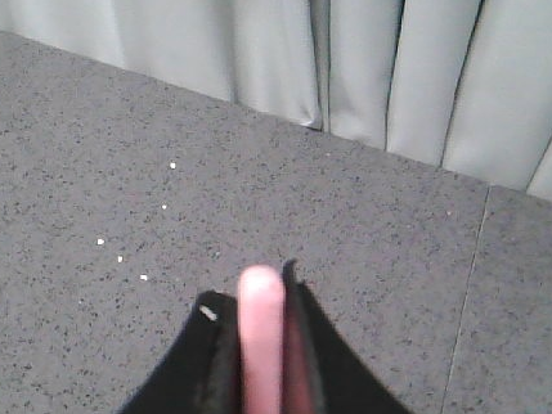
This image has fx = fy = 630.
- Out of the spot at pixel x=124, y=370 and the spot at pixel x=281, y=338, which one is the farther away?
- The spot at pixel x=124, y=370.
- Tell me the distance from the viewpoint to the spot at pixel x=479, y=230.
- 50.2 centimetres.
- I want to know how far the spot at pixel x=387, y=325 is from the spot at pixel x=18, y=133.
- 33.9 centimetres.
